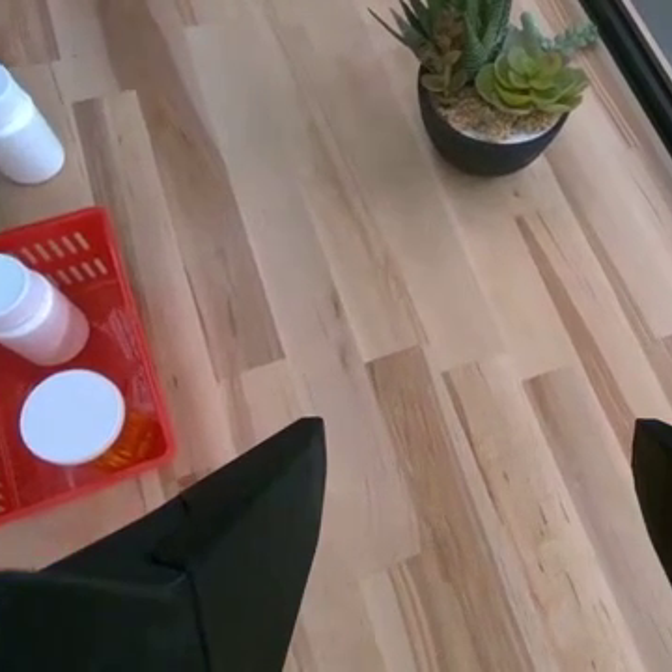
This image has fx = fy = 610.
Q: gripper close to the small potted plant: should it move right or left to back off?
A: left
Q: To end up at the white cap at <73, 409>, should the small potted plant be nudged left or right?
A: left
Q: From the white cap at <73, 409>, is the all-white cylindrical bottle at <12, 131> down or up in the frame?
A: up
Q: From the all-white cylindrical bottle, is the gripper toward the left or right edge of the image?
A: right
